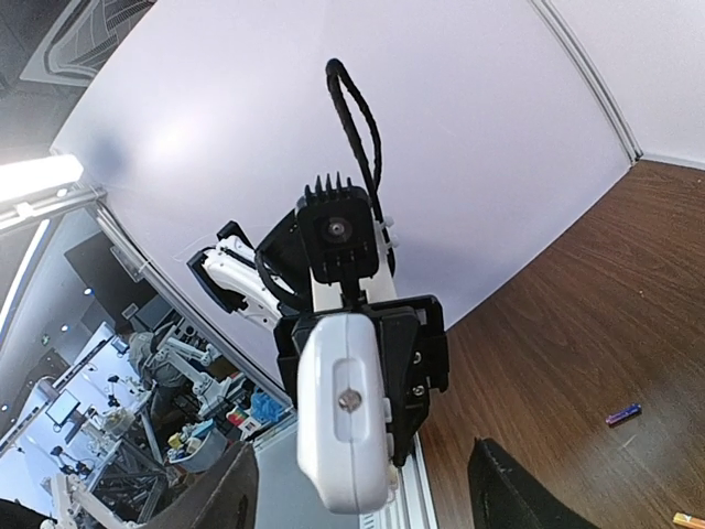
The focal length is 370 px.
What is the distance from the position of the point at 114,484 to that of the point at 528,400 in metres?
3.631

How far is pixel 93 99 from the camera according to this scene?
0.636 meters

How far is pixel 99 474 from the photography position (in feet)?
7.742

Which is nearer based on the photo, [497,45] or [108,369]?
[497,45]

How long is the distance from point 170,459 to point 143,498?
1626 mm

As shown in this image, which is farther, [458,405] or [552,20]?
[552,20]

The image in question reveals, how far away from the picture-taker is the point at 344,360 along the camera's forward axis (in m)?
0.087

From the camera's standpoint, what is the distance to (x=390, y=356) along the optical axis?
0.575 ft

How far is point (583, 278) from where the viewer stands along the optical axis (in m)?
0.556

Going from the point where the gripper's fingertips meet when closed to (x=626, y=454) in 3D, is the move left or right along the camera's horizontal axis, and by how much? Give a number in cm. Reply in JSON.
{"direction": "right", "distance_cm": 28.7}

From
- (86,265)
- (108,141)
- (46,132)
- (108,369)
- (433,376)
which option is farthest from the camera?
(108,369)

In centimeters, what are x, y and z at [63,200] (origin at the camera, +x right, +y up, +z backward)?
(-58.4, 12.3, -57.5)

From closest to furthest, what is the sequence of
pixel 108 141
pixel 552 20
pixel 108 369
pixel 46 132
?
pixel 552 20, pixel 108 141, pixel 46 132, pixel 108 369

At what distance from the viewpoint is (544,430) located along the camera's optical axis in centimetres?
40.5

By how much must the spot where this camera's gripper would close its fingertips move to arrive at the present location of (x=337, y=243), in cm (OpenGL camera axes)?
(-1.2, 6.4, -9.5)

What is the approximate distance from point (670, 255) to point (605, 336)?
0.561 feet

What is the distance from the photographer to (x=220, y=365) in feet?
4.675

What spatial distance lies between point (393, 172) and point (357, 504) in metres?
0.685

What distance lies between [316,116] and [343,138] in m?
0.067

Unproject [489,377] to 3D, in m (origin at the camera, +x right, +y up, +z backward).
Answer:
(0.212, -0.185, -0.557)

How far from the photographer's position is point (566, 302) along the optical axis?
547 millimetres

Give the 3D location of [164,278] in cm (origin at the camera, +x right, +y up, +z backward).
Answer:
(-43.5, -3.6, -76.7)

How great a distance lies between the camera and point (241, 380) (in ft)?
4.465

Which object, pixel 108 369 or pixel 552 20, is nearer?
pixel 552 20

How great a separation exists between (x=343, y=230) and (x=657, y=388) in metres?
0.410

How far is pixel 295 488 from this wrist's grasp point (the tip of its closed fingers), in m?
0.701

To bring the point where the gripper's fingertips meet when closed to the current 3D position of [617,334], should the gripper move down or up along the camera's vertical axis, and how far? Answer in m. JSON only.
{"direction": "down", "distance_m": 0.044}
